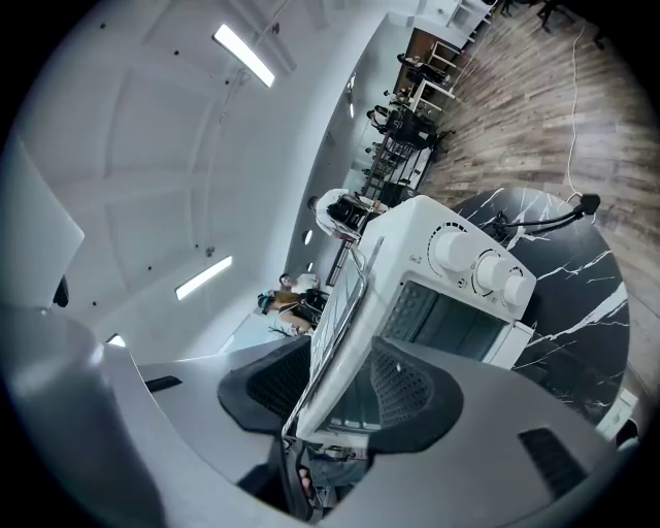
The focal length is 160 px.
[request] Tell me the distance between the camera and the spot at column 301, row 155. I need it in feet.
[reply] The spot at column 301, row 155 lies at roughly 8.9 feet from the camera.
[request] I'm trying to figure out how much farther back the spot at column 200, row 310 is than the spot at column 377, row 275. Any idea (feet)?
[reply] The spot at column 200, row 310 is more remote from the camera than the spot at column 377, row 275 by 7.6 feet.
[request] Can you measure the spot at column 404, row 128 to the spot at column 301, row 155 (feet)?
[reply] The distance of the spot at column 404, row 128 from the spot at column 301, row 155 is about 6.4 feet.
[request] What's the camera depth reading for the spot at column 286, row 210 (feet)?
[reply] The depth of the spot at column 286, row 210 is 10.5 feet.
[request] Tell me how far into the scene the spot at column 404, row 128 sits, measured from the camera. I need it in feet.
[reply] Along the camera's viewing axis, the spot at column 404, row 128 is 5.6 feet out.
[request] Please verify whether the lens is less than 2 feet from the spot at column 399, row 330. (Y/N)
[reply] Y
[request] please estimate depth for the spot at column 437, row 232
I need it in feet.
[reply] The spot at column 437, row 232 lies at roughly 0.4 feet from the camera.
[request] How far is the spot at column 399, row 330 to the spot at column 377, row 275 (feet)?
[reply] The real-world distance between the spot at column 399, row 330 and the spot at column 377, row 275 is approximately 1.1 feet.
